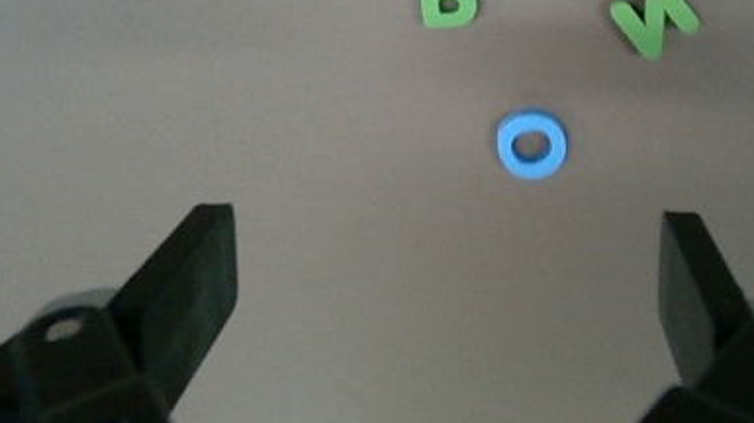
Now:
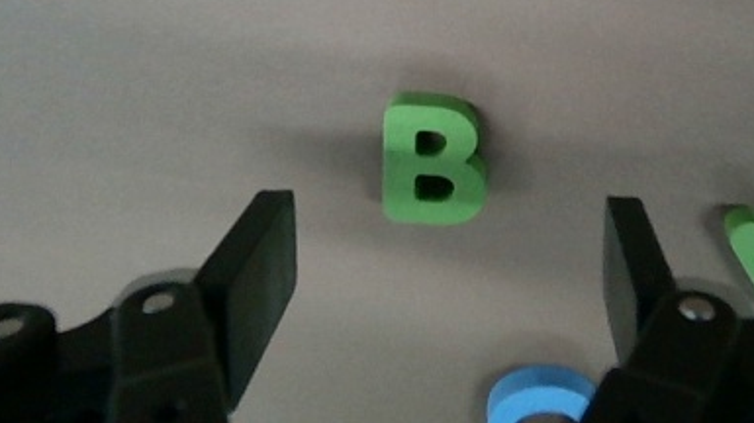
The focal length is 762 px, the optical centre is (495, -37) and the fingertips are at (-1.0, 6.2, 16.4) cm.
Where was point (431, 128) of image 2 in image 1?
out of view
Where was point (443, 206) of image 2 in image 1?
[455, 15]
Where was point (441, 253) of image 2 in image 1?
[458, 45]
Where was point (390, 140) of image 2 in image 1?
out of view
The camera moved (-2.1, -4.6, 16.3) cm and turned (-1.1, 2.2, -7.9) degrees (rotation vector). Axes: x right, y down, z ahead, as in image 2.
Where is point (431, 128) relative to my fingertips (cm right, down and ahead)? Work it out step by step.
Same point in image 1: out of view, so can't triangulate
Depth by eye ~ 17.7 cm
Right of the camera = (x - centre x) * depth / focal length = (431 - 495) * 17.7 / 762 = -1.5 cm
Down from the camera = (y - centre y) * depth / focal length = (128 - (-37)) * 17.7 / 762 = 3.8 cm
From the fingertips = (right, down, depth) - fingertips = (-1.5, 3.8, 17.7) - (-1.0, 6.2, 16.4) = (-0.5, -2.4, 1.3) cm
Would the fingertips close on that exact spot? no
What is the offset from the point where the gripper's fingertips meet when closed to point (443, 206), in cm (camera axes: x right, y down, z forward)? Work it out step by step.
Same point in image 1: (455, 15)
Lens distortion: small
With the camera's turn undone = (455, 15) rotated by (1.1, -2.2, 7.9) degrees = (420, -8)
Disparity in y = -8 - 206 = -214 px
Pixels from centre = -8 - (-37) = 29 px
Depth = (focal length * move down - pixels from centre * move ahead) / disparity = (762 * (-4.6) - 29 * 16.3) / (-214) = (-3505.2 - 472.7) / (-214) = -3977.9 / (-214) = 18.6 cm
Right of the camera = (x - centre x) * depth / focal length = (443 - 495) * 18.6 / 762 = -1.3 cm
Down from the camera = (y - centre y) * depth / focal length = (206 - (-37)) * 18.6 / 762 = 5.9 cm
From the fingertips = (right, down, depth) - fingertips = (-1.3, 5.9, 18.6) - (-1.0, 6.2, 16.4) = (-0.3, -0.3, 2.2) cm
Would the fingertips close on that exact spot? no
